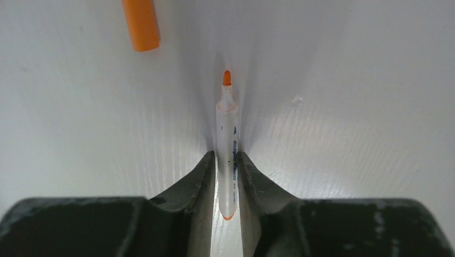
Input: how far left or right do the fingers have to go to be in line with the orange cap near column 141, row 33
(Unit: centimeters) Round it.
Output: 4 cm to the left
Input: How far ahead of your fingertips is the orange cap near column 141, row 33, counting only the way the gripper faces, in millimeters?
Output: 15 mm
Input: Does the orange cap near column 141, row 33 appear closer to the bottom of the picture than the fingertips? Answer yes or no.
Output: no
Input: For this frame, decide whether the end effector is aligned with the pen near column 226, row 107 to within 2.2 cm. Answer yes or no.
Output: no
